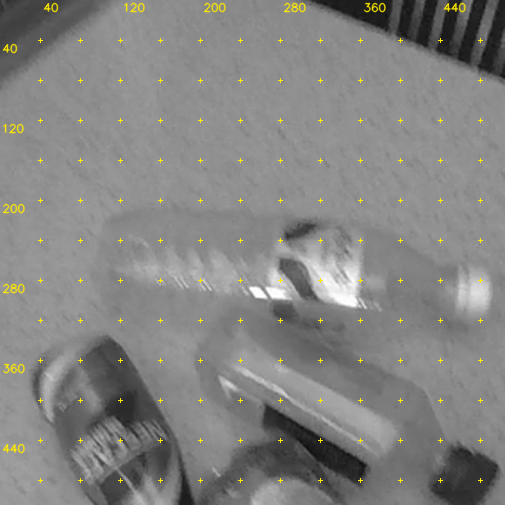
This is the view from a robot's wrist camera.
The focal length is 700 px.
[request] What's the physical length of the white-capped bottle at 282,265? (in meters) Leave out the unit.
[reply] 0.227
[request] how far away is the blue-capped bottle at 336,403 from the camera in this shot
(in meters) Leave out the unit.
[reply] 0.359
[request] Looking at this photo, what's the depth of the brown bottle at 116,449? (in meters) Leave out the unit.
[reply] 0.354
